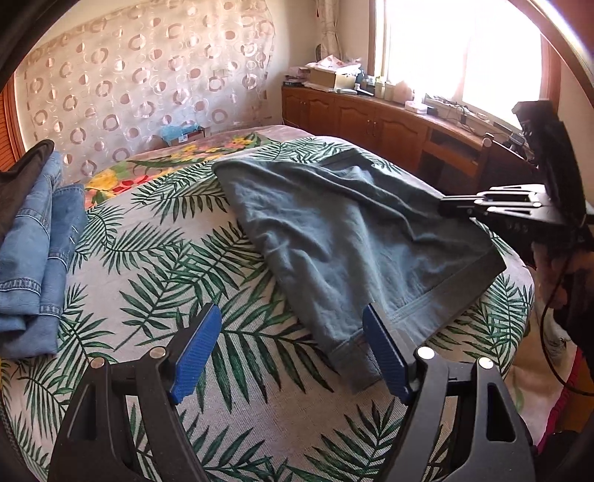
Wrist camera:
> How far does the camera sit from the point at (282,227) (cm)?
18.7 centimeters
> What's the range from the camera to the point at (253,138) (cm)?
114.1 centimeters
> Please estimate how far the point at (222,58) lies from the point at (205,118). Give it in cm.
54.1 centimeters
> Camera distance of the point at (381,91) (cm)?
125.8 centimeters
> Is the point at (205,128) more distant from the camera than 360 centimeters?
No
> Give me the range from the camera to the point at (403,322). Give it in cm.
12.7 centimeters
